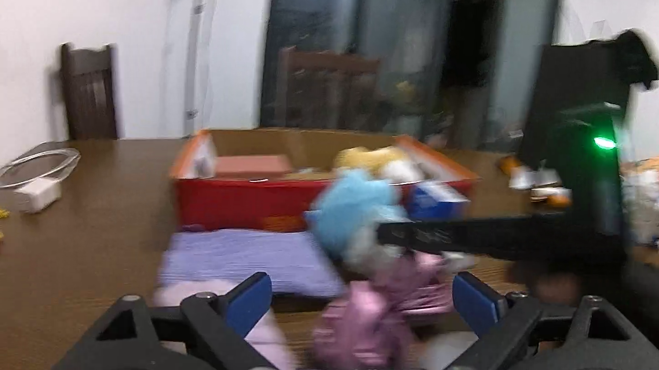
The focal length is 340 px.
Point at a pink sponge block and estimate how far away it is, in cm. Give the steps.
Position in the image: (249, 166)
Opposite edges: (215, 167), (292, 167)
Size in pixels = 292 - 215 = 77 px
Real size ≈ 10.8 cm
Distance = focal length · real size / size in pixels = 340 · 10.8 / 77 = 47.7 cm
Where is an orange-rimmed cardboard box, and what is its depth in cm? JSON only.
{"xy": [211, 202], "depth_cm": 29.9}
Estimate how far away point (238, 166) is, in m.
0.447
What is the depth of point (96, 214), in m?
0.324
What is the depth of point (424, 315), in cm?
23.8
